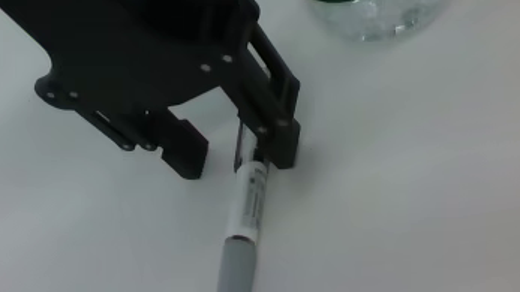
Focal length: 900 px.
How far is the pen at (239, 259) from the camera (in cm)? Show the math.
True size: about 1.3 cm
Edges: (221, 257), (257, 262)
Apparent size = sqrt((257 - 221)^2 + (262 - 257)^2) = 36 px
Depth = focal length * true size / apparent size = 900 * 1.3 / 36 = 32.5 cm
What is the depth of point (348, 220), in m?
0.32
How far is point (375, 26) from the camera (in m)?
0.36
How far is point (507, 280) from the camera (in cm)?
27.9
